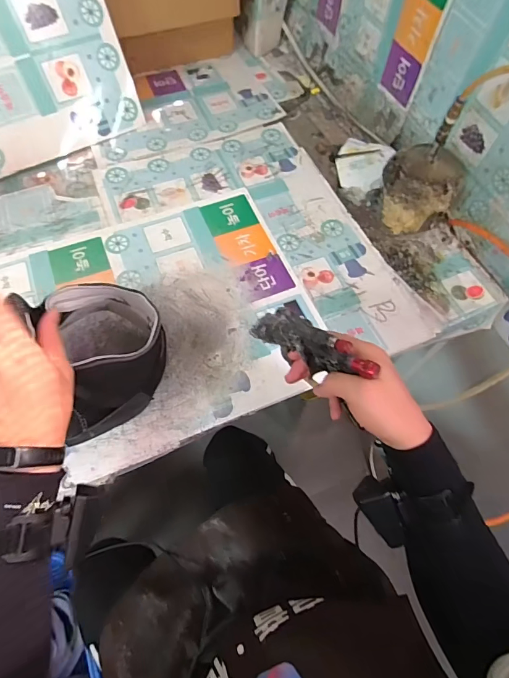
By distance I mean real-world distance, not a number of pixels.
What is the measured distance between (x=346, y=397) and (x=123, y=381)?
25.3 centimetres

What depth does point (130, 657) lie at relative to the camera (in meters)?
0.572

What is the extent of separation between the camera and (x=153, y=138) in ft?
2.539

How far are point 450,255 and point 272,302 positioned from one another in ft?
1.062

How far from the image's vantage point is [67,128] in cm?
72.4

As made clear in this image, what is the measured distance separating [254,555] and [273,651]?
12.42 inches

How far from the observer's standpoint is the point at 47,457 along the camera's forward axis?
0.348m

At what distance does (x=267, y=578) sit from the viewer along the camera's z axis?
550 millimetres

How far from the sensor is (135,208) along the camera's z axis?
26.78 inches

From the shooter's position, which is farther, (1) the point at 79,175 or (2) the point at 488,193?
(1) the point at 79,175

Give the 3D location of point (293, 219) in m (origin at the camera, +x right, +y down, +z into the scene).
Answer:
(0.069, -0.210, 0.679)

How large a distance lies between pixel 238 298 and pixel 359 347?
0.270m

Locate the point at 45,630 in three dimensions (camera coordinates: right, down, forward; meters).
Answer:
(-0.180, 0.252, 0.333)

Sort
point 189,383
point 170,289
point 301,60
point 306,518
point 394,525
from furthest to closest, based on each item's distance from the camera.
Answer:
1. point 301,60
2. point 306,518
3. point 170,289
4. point 189,383
5. point 394,525

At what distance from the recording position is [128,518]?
1.105m

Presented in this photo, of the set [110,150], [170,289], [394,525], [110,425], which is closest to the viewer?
[394,525]

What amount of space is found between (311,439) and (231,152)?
80.7cm

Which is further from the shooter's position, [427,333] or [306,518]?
[306,518]

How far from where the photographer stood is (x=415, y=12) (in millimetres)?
610

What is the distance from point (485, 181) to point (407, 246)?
0.478 ft

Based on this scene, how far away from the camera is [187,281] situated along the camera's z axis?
0.609 meters

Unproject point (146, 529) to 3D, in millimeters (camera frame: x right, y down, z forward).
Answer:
(-309, 547, 1107)

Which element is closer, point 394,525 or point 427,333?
point 394,525
